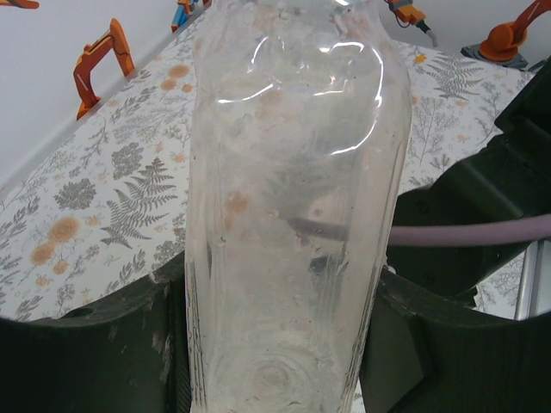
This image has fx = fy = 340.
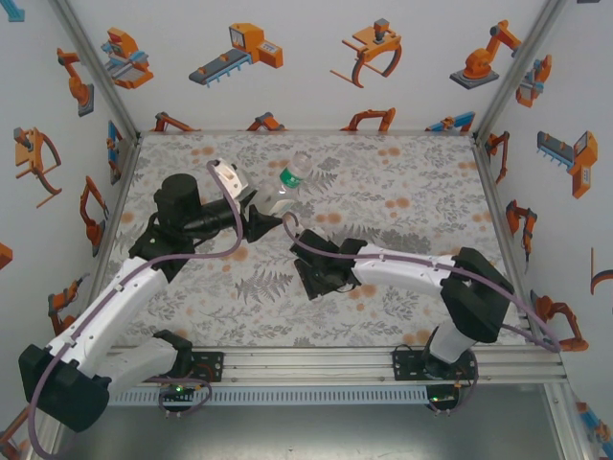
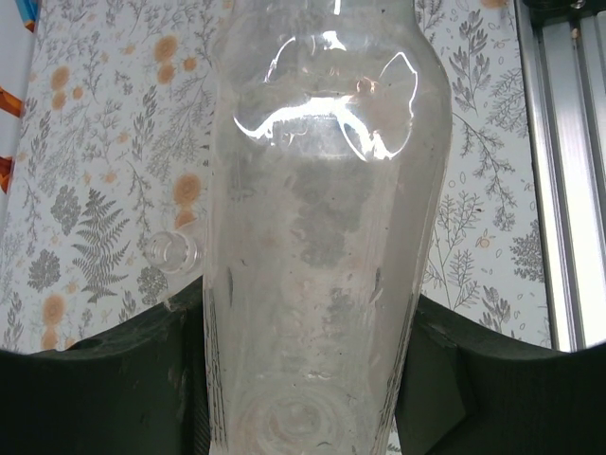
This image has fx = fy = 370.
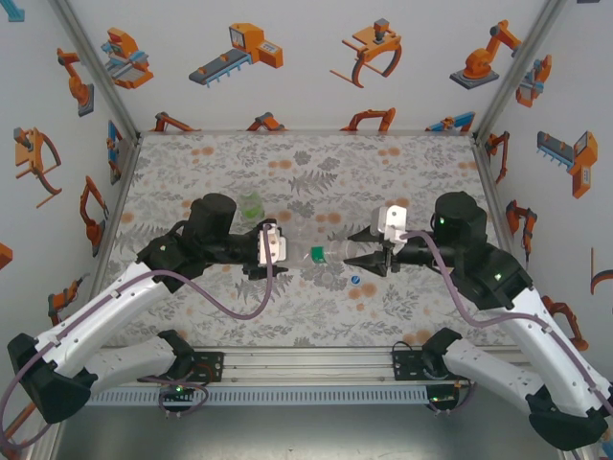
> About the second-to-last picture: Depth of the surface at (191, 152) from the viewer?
Estimated at 46.5 cm.
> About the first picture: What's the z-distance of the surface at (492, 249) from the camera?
Maybe 14.9 cm.
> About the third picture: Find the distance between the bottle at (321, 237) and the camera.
I'd estimate 7.6 cm.
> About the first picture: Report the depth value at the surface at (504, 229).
Maybe 13.6 cm.
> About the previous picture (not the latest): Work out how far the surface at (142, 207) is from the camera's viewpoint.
Estimated at 47.6 cm.
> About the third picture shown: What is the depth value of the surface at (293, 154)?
Maybe 7.2 cm.
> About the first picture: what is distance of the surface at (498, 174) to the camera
Its depth is about 15.3 cm.
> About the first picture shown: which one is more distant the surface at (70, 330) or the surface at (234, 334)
the surface at (234, 334)
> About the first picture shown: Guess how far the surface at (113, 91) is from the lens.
Maybe 64.1 cm.
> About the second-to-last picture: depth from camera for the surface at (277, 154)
I'd say 7.3 cm.
